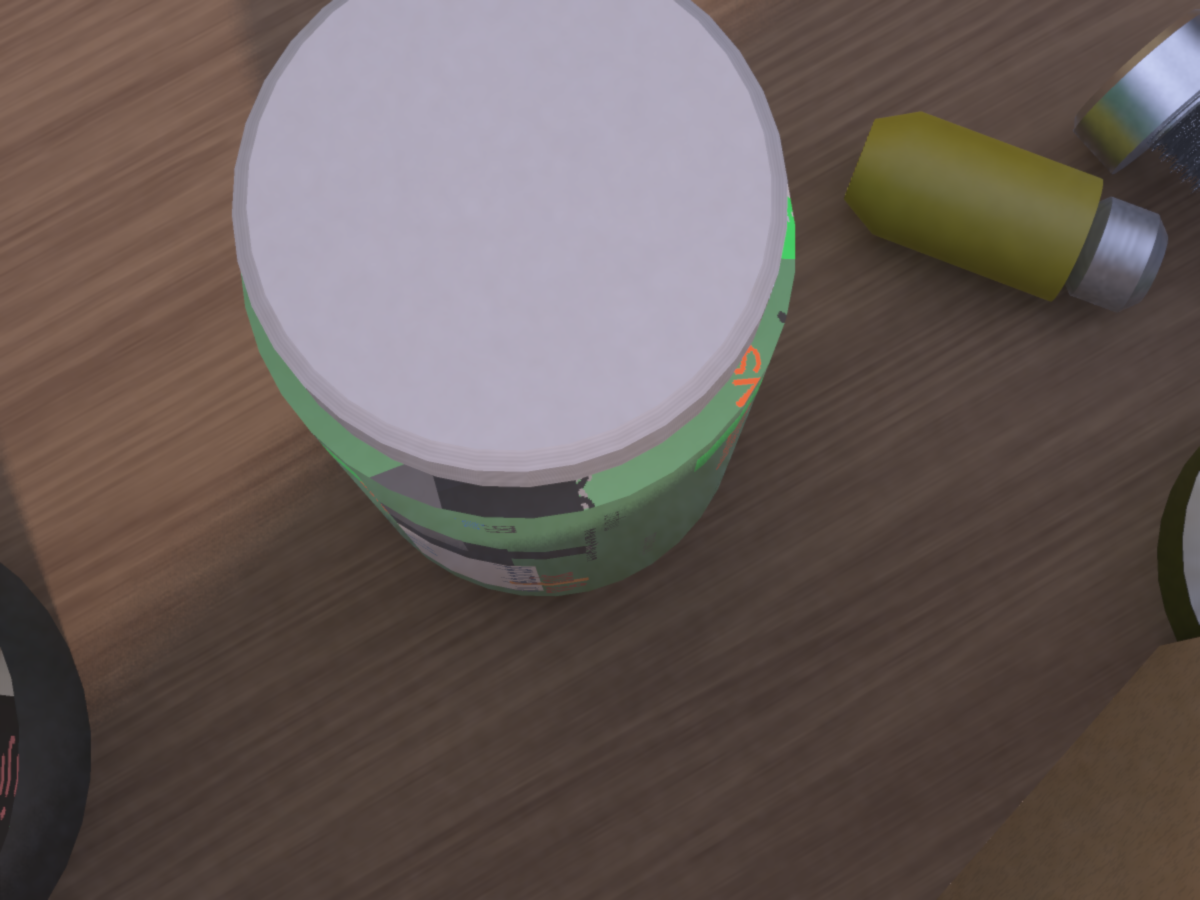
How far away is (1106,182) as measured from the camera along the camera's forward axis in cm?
33.4

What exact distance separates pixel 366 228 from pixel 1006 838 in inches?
6.42

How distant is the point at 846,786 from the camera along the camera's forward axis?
12.43 inches

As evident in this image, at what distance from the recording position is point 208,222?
333mm

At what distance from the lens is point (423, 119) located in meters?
0.204

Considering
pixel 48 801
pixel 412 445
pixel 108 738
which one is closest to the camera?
pixel 412 445

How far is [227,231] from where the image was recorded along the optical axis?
333 mm

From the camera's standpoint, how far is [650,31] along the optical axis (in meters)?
0.206

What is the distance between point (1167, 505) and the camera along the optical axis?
12.69 inches

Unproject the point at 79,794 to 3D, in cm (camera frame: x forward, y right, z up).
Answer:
(31.1, -8.8, -5.8)

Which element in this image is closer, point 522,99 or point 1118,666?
point 522,99

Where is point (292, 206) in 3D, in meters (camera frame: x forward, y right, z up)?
(0.203, -0.034, 0.027)

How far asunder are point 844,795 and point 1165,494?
78mm

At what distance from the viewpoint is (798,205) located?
33.3cm

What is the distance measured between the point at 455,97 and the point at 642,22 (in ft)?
0.074

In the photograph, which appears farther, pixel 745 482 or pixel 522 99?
pixel 745 482

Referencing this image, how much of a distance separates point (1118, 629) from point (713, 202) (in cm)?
15.3
